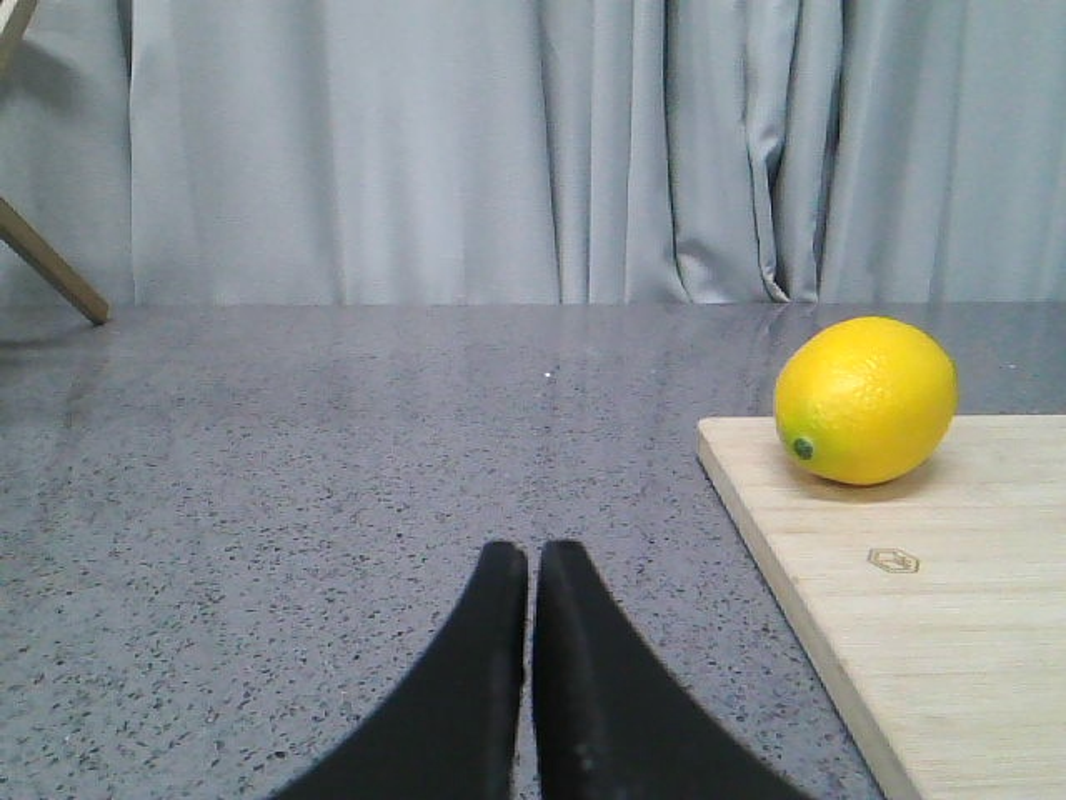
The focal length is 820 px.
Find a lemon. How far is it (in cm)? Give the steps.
Position in the image: (868, 392)
Edges: (775, 400), (956, 400)
Size in pixels = 956 - 775 = 181 px
Real size ≈ 7.1 cm
Depth = focal length * real size / size in pixels = 820 * 7.1 / 181 = 32.2 cm
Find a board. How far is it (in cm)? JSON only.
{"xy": [920, 584], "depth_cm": 28.1}
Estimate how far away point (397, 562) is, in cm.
32.9
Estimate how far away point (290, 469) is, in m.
0.411
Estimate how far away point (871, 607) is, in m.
0.269
